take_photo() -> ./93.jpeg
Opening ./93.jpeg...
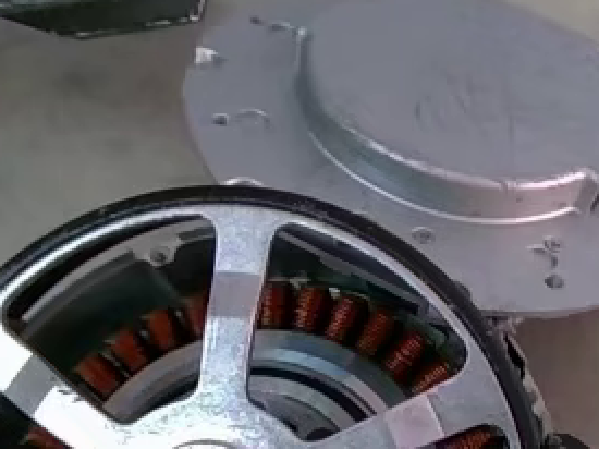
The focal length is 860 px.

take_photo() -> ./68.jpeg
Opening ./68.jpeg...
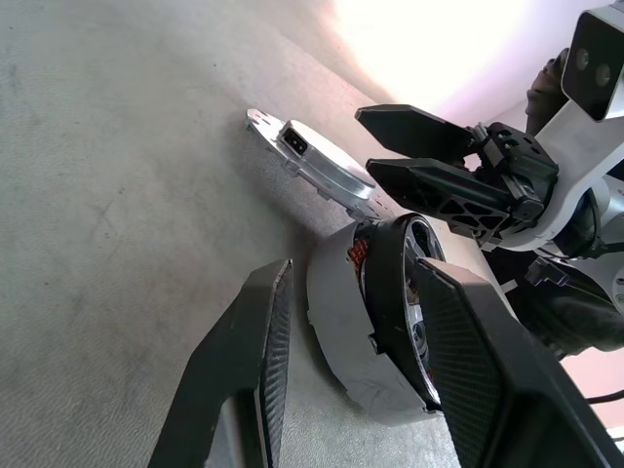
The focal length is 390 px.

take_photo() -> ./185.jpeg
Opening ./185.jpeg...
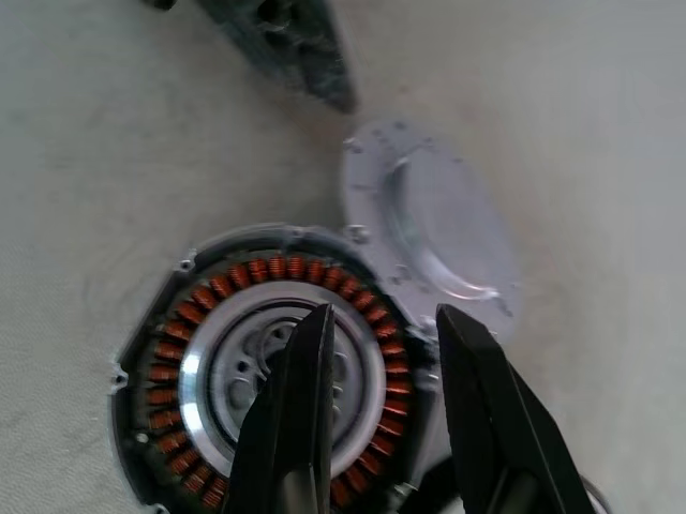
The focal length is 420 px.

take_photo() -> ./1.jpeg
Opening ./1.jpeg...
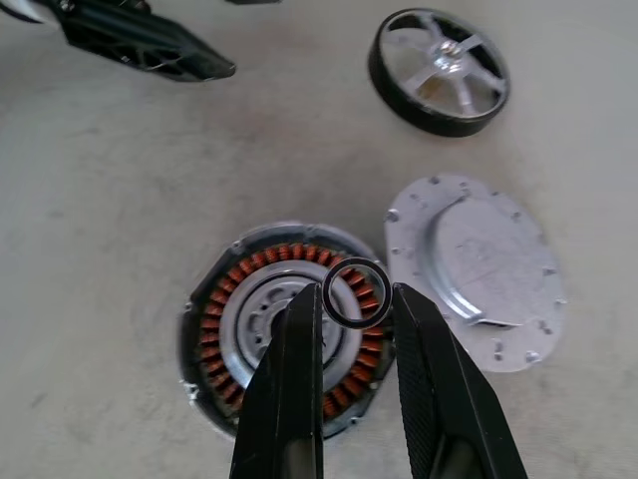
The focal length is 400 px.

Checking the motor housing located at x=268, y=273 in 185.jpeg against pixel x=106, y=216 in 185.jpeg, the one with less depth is the motor housing located at x=268, y=273 in 185.jpeg.
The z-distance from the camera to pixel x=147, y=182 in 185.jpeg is 6.2 inches.
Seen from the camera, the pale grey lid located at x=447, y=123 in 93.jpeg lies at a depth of 5.7 inches.
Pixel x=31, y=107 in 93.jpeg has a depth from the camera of 8.2 inches.
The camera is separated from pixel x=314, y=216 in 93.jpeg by 4.0 inches.
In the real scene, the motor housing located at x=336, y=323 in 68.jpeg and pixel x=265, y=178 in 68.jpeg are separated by 3.3 inches, point to point.
